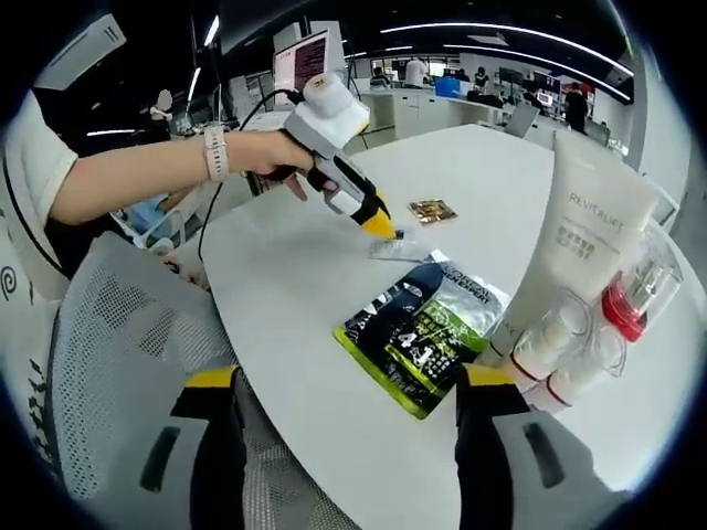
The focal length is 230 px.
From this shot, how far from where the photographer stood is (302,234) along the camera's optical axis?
0.34 metres

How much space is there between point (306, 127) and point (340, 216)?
0.585ft

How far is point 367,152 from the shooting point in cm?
57.0

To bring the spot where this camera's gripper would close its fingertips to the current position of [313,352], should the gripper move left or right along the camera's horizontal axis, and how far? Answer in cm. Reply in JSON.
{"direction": "left", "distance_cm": 4.6}

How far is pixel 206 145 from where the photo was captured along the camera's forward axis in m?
0.18

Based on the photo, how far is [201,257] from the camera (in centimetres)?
34.7

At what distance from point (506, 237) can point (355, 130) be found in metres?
0.25

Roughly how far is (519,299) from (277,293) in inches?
9.49

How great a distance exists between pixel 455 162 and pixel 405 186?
0.624ft

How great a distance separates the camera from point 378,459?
12.9cm

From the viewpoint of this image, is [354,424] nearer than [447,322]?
Yes

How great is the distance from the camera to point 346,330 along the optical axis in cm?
21.6

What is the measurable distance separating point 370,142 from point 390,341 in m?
3.23

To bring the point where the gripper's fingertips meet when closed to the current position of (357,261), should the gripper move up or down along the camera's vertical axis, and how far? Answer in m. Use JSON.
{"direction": "up", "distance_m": 0.061}

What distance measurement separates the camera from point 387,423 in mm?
150

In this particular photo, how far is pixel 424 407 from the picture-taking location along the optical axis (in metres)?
0.15

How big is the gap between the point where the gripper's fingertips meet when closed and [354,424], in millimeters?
75

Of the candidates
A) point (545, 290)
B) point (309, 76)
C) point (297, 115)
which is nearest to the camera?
point (545, 290)

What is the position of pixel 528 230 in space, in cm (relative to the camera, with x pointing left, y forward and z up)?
(-27.8, 28.3, 5.5)

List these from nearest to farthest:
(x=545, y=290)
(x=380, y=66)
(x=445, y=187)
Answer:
(x=545, y=290) → (x=445, y=187) → (x=380, y=66)

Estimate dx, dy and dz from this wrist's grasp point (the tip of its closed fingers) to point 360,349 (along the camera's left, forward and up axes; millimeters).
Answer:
(2, 73, -20)

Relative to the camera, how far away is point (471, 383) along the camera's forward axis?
0.08m

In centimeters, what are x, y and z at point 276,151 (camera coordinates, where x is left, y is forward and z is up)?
(7.4, 20.7, 11.5)

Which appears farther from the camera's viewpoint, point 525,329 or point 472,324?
point 472,324

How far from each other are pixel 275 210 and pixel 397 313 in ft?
0.98

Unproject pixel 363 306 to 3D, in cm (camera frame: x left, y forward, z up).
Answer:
(-1.4, 23.5, -4.1)

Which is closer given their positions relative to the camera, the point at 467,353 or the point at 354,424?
the point at 354,424
